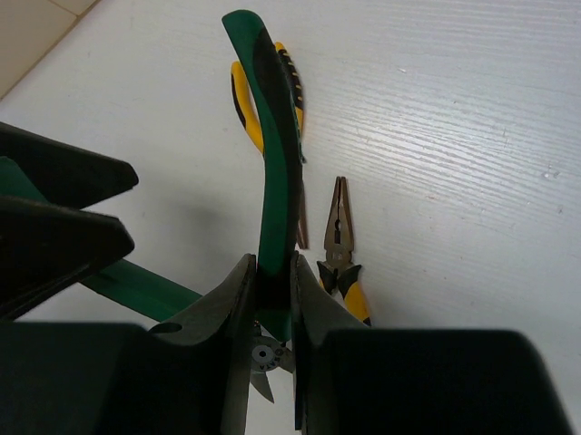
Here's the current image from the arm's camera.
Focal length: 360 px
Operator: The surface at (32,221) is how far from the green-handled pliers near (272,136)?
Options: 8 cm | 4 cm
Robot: 8 cm
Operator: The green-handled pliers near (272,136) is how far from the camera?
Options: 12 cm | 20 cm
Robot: 12 cm
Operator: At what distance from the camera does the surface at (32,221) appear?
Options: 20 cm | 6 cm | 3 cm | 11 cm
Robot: 11 cm
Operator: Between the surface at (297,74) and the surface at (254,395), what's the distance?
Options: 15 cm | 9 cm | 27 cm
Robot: 27 cm
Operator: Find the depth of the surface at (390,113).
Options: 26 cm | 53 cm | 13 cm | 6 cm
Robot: 26 cm
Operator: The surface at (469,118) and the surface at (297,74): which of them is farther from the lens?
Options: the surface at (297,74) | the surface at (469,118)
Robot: the surface at (297,74)
